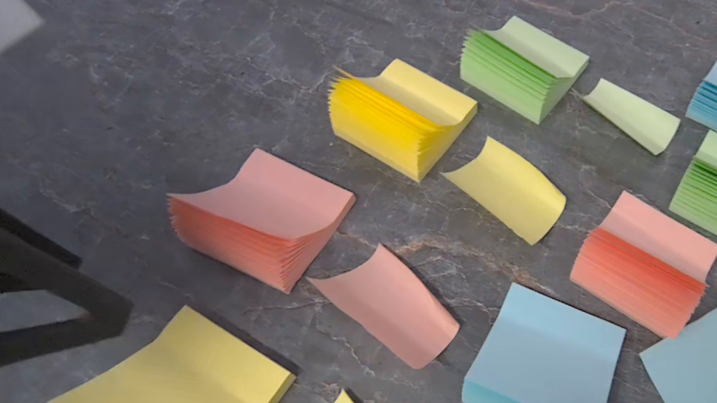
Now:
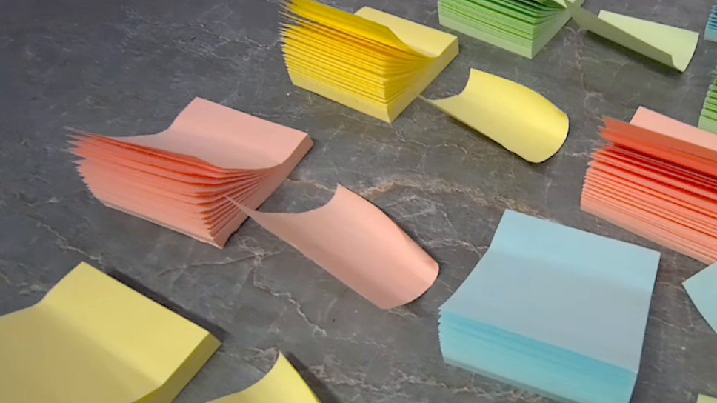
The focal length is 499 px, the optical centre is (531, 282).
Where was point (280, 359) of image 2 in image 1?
[342, 393]
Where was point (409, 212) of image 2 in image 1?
[435, 271]
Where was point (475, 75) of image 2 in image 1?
[490, 142]
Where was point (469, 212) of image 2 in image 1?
[483, 276]
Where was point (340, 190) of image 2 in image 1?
[379, 248]
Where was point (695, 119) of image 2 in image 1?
[667, 203]
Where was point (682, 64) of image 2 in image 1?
[662, 147]
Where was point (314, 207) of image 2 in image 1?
[359, 263]
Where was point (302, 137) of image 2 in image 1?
[347, 197]
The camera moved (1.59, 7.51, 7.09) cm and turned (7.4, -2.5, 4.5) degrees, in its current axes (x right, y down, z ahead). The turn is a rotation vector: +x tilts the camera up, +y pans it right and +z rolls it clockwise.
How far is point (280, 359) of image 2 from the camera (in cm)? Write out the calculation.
Match in image 1: (342, 393)
Lens distortion: small
Corrected for the turn = (342, 393) rotated by (-7.4, 2.5, -4.5) degrees = (372, 475)
Disparity in y = 475 − 359 = 116 px
Pixels from centre = 475 − 282 = 193 px
Depth = (focal length × move down − pixels from centre × move ahead) ÷ disparity = (499 × 7.51 − 193 × 7.09) ÷ 116 = (3747.49 − 1368.37) ÷ 116 = 2379.12 ÷ 116 = 20.5 cm
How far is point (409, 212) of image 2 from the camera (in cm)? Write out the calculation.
Match in image 1: (435, 271)
Lens distortion: small
Corrected for the turn = (435, 271) rotated by (-7.4, 2.5, -4.5) degrees = (459, 342)
Disparity in y = 342 − 212 = 130 px
Pixels from centre = 342 − 282 = 60 px
Depth = (focal length × move down − pixels from centre × move ahead) ÷ disparity = (499 × 7.51 − 60 × 7.09) ÷ 130 = (3747.49 − 425.4) ÷ 130 = 3322.09 ÷ 130 = 25.6 cm
